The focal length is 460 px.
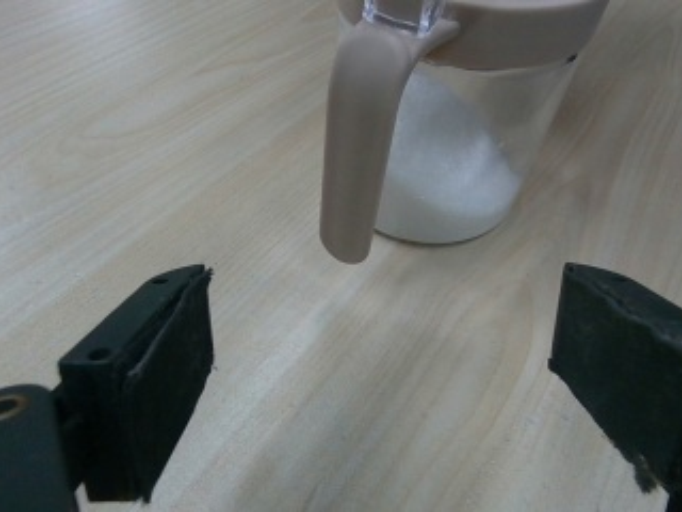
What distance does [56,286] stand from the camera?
6.45 inches

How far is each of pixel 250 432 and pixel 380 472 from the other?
0.039 meters

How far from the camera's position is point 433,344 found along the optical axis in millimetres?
155

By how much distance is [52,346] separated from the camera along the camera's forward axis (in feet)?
0.491

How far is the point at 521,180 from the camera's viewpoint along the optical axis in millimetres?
181

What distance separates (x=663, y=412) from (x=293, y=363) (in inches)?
4.15

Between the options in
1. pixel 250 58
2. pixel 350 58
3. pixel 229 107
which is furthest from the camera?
pixel 250 58

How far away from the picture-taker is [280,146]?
0.710 feet

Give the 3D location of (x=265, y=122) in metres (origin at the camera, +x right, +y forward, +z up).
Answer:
(-0.037, 0.227, 0.065)

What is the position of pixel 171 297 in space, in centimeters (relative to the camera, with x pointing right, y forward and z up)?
(-3.0, 8.2, -0.7)

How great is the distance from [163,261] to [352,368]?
82 millimetres

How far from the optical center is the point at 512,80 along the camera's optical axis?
0.129 metres

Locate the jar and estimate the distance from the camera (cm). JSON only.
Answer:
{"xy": [448, 161], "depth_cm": 15.6}

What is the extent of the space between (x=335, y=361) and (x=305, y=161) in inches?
3.91

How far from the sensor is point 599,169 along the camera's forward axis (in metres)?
0.217

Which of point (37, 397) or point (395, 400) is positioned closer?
point (37, 397)

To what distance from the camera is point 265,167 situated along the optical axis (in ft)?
0.679
